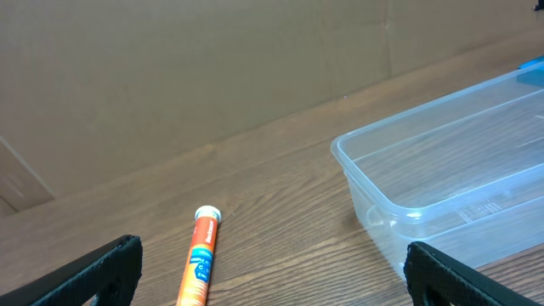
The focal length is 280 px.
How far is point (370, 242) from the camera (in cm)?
28.7
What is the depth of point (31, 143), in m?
0.551
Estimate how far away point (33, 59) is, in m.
0.486
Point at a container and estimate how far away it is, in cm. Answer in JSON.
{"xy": [443, 166], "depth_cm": 34.7}
